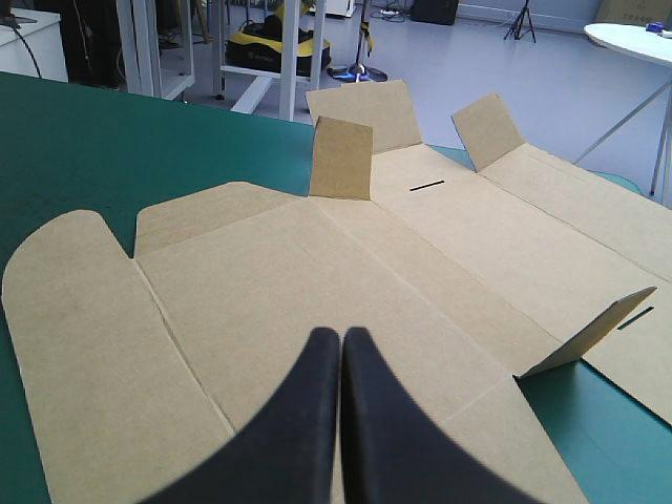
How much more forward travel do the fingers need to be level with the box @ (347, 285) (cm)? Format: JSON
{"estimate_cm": 31.9}
